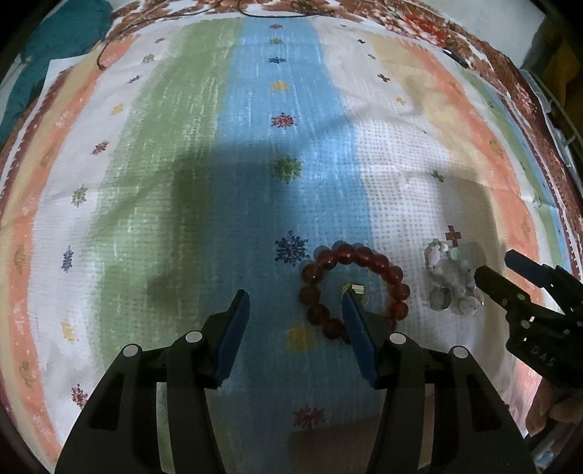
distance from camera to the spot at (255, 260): 141 mm
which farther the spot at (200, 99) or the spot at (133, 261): the spot at (200, 99)
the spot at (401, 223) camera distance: 159 mm
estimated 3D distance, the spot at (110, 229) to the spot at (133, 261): 36 mm
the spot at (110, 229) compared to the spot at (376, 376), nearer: the spot at (376, 376)
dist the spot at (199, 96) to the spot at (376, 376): 254 mm
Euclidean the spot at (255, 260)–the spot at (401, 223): 112 mm
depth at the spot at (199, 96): 176 mm
